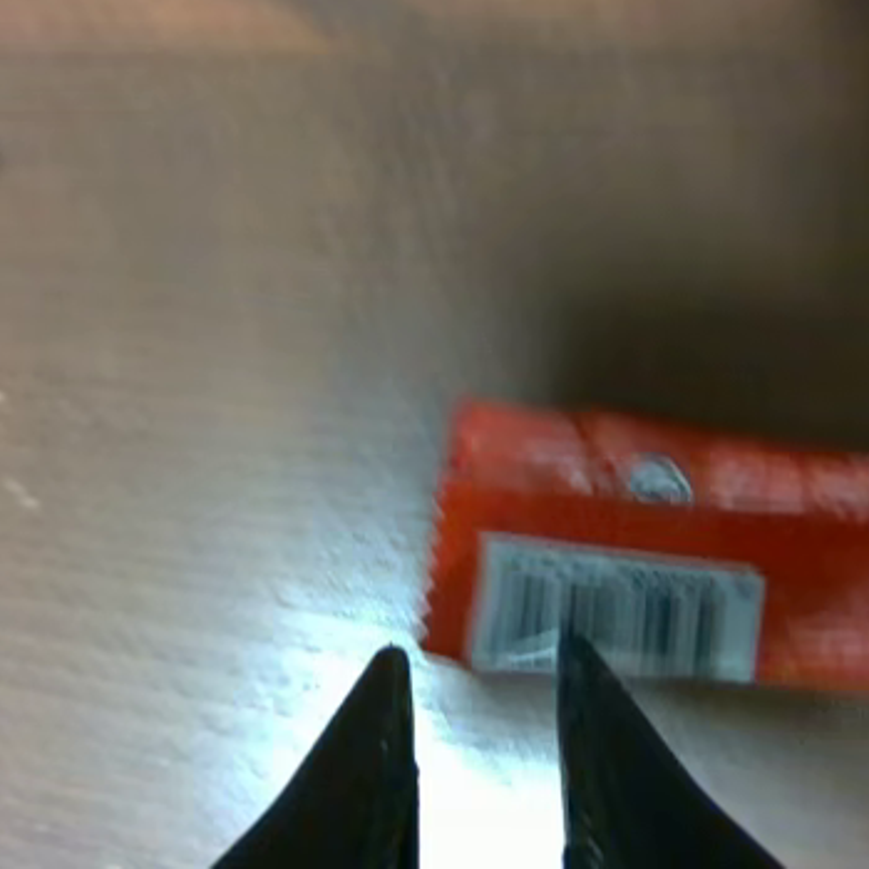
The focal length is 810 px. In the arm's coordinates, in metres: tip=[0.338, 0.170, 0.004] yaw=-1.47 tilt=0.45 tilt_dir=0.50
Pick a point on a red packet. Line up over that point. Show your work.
Red packet: pixel (746, 559)
Spot straight below the gripper: (486, 668)
Offset right in the picture ≈ 0.032 m
Offset up in the picture ≈ 0.019 m
Picture right, in the arm's axes = (cos(yaw), sin(yaw)) = (cos(-1.47), sin(-1.47)) = (0.101, -0.995)
Picture up, in the arm's axes = (-sin(yaw), cos(yaw)) = (0.995, 0.101)
Move = offset right · picture right + offset up · picture up = 0.032 · (0.101, -0.995) + 0.019 · (0.995, 0.101) = (0.022, -0.030) m
Goal = tip + move = (0.338, 0.170) + (0.022, -0.030) = (0.360, 0.140) m
Length of the move = √(0.022² + (-0.030)²) = 0.037 m
Lined up to begin with (within 0.02 m)? 0.037 ≥ 0.02, so no
